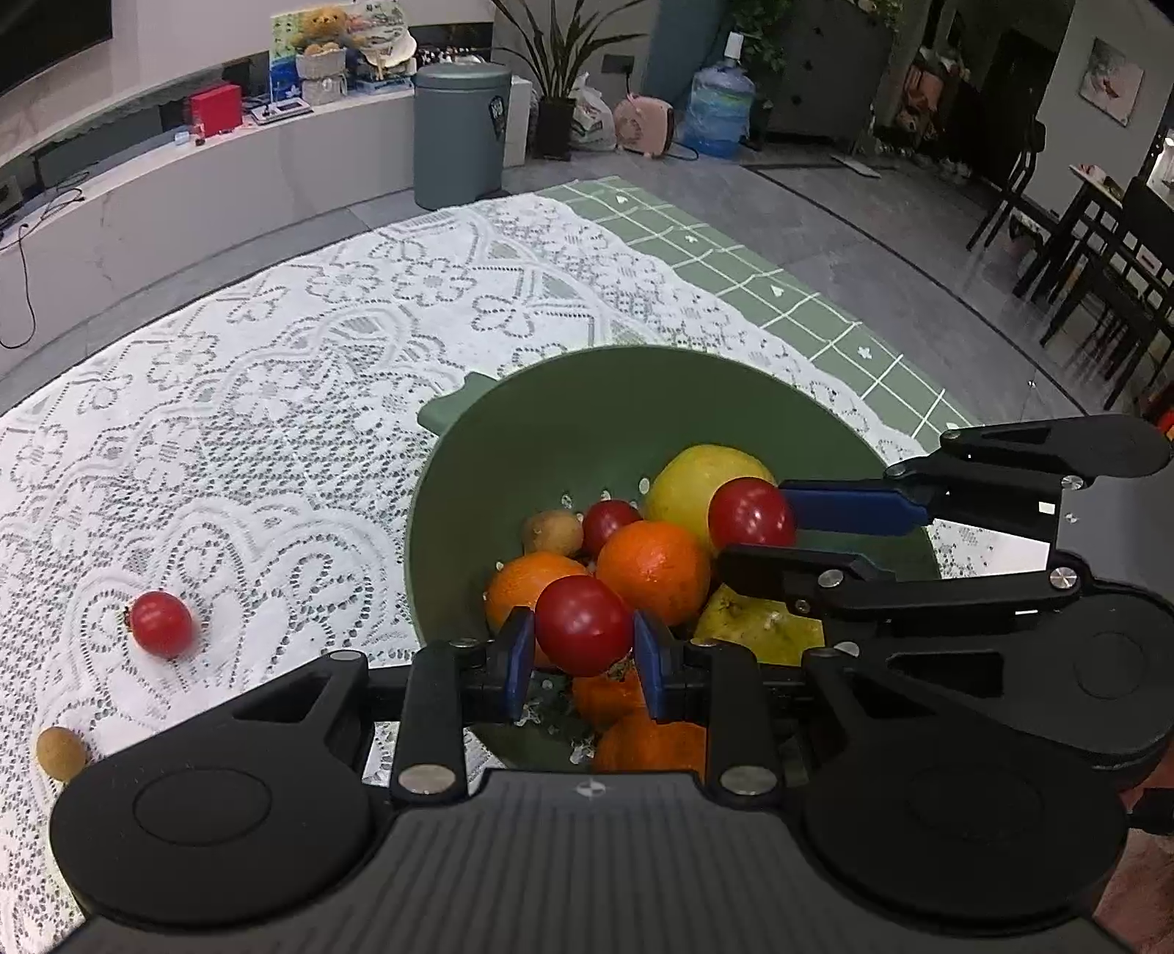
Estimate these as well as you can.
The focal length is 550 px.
[request] Would a camera move just long enough to touch the green colander be too short to touch the red tomato seen at (584, 623)?
[reply] no
[request] First claim: the red tomato seen at (584, 623) is not nearer the camera than the green colander. Second claim: the green colander is not nearer the camera than the red tomato seen at (584, 623). Which is mistaken, the second claim or the first claim?
[reply] the first claim
[request] Which is nearer to bumping into the top border of the picture: the red tomato seen at (584, 623) or the green colander?
[reply] the green colander
